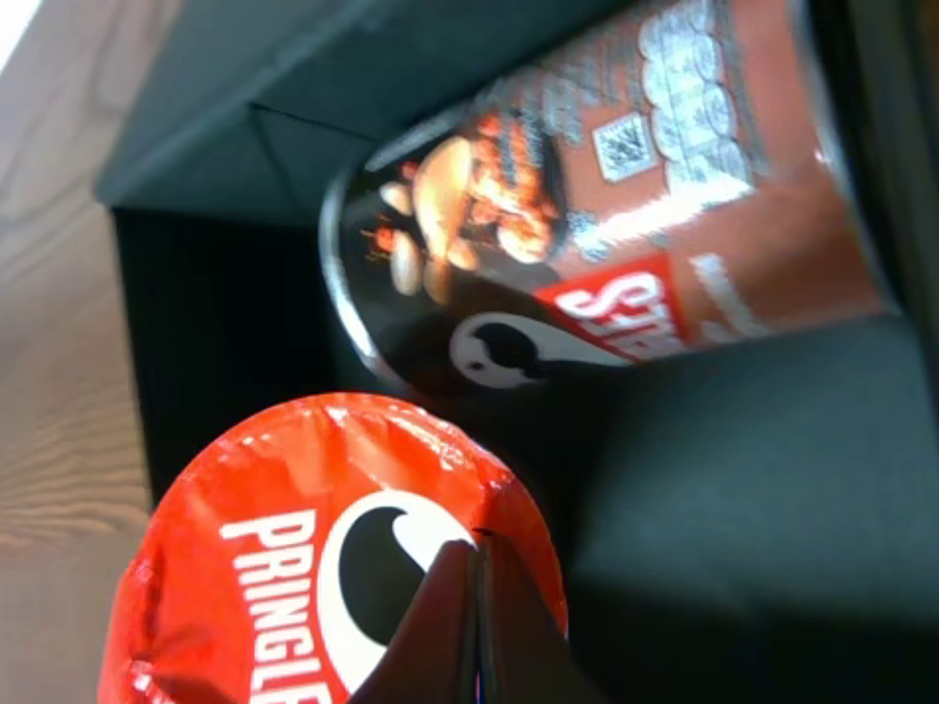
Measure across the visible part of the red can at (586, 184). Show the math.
True span ≈ 5.8 cm
Opposite edges: (559, 50), (623, 365)
Span in pixels = √((623 − 559)² + (365 − 50)²) = 321 px
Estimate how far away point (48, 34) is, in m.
0.41
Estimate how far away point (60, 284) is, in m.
0.42
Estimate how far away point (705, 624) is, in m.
0.16
